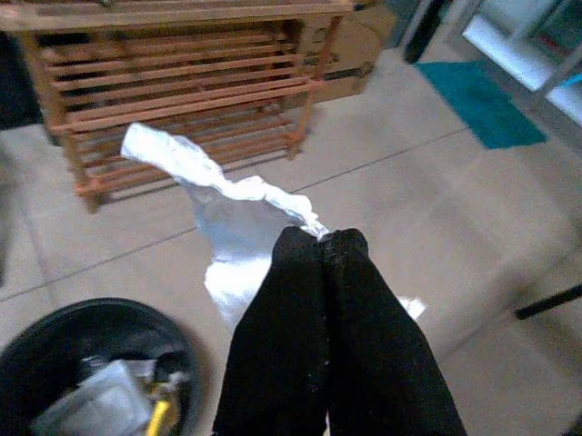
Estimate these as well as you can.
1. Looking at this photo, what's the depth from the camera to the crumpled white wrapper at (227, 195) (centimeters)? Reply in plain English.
The crumpled white wrapper at (227, 195) sits about 10.7 centimetres away.
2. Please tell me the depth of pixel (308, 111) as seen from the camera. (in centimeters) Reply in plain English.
It's roughly 89.2 centimetres from the lens.
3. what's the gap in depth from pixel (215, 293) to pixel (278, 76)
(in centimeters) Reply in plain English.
It's 89.4 centimetres farther away.
